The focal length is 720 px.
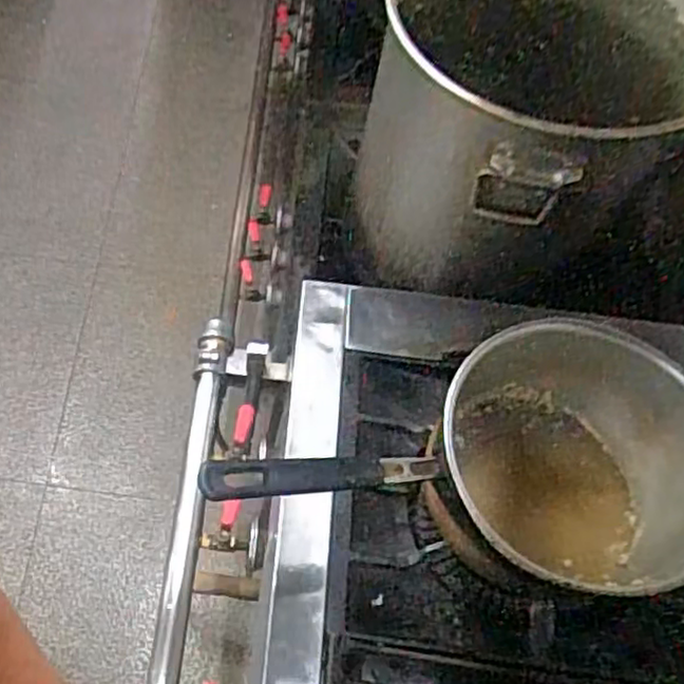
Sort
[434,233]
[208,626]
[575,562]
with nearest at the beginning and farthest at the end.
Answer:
[575,562], [434,233], [208,626]

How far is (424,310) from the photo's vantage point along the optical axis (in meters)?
0.810

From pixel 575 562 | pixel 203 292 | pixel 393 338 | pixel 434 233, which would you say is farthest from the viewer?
pixel 203 292

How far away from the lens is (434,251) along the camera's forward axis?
1109mm

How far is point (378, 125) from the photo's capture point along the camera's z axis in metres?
1.193

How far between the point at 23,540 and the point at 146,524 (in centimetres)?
24.9

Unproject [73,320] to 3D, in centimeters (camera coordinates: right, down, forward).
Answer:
(-61.7, -5.0, 160.4)

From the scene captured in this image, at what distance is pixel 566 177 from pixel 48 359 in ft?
3.612

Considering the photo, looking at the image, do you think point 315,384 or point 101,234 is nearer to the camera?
point 315,384

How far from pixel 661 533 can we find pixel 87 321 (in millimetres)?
1275

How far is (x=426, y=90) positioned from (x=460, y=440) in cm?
49.9

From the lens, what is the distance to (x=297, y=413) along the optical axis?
0.817 meters

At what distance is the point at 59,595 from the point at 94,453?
0.313 metres

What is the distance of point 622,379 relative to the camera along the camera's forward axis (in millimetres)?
734

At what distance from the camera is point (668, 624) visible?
26.75 inches

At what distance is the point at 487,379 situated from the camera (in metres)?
0.743

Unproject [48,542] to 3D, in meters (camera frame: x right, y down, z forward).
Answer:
(-0.584, 0.395, 1.318)

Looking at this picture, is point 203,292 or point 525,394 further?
point 203,292

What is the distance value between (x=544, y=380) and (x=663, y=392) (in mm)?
97

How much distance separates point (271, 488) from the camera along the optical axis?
21.01 inches

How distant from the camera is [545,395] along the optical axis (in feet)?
2.451

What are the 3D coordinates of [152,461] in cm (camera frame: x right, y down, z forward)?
(-40.0, 25.2, 146.2)
